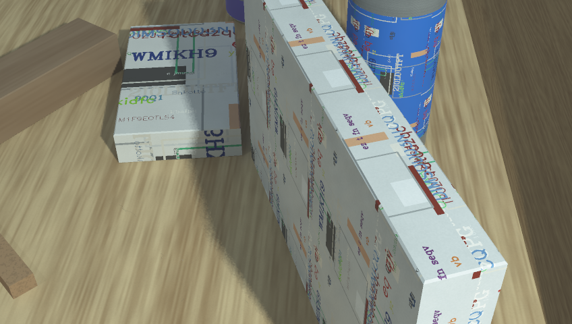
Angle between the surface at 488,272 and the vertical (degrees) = 1 deg
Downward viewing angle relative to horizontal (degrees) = 40 deg
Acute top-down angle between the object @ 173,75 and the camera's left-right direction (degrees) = 85 deg
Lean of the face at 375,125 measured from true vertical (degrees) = 90 deg
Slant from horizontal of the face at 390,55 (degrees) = 90 deg
